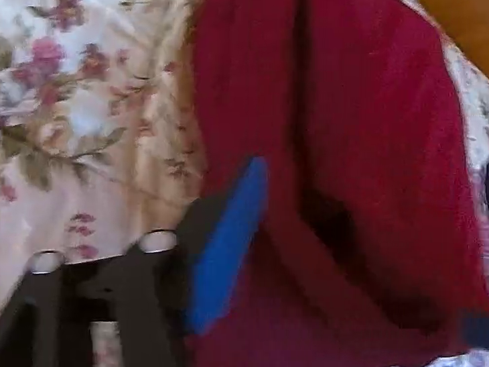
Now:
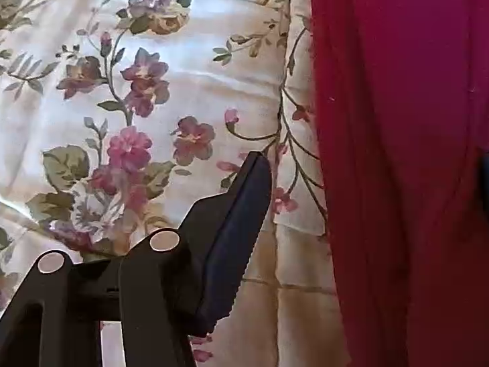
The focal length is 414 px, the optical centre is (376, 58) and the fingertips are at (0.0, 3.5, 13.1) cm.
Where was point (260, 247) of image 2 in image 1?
[125, 157]
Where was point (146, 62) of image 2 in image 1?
out of view
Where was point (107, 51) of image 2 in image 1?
out of view
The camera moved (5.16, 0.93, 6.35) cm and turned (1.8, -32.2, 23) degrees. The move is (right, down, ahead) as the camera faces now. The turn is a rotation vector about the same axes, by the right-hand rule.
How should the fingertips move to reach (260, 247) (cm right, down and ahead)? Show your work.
In image 1: (125, 157)
Lens distortion: too large to triangulate
Depth by eye: about 12.3 cm
Right of the camera: about -3.8 cm
Down from the camera: about 6.2 cm
From the fingertips = (right, down, depth) - fingertips = (-3.8, 6.2, 12.3) - (0.0, 3.5, 13.1) = (-3.8, 2.7, -0.8) cm
Would the fingertips close on that exact spot? no
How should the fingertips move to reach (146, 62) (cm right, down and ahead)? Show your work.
In image 1: out of view, so can't triangulate
Depth by eye: about 15.3 cm
Right of the camera: about -9.6 cm
Down from the camera: about 0.1 cm
From the fingertips = (right, down, depth) - fingertips = (-9.6, 0.1, 15.3) - (0.0, 3.5, 13.1) = (-9.6, -3.4, 2.2) cm
Would the fingertips close on that exact spot? no
